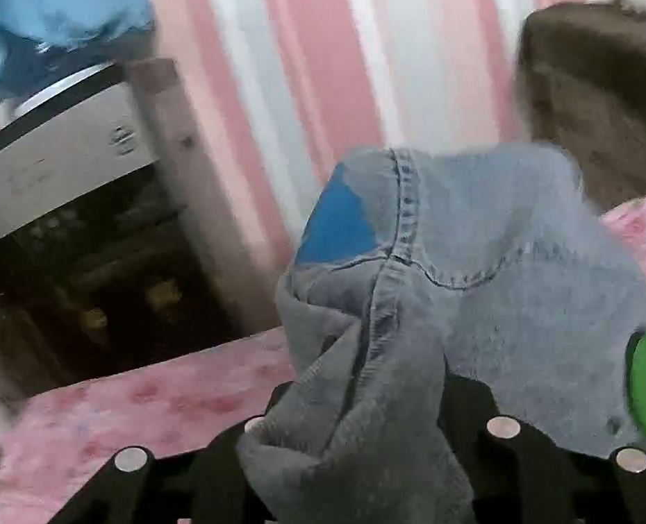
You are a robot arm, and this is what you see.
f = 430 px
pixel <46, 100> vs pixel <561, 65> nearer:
Pixel <46, 100>.
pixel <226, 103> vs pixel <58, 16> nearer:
Pixel <58, 16>.
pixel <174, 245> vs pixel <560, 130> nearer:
Pixel <174, 245>.
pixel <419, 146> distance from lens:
83 cm.
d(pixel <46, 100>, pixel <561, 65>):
80 cm.
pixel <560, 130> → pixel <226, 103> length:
65 cm.
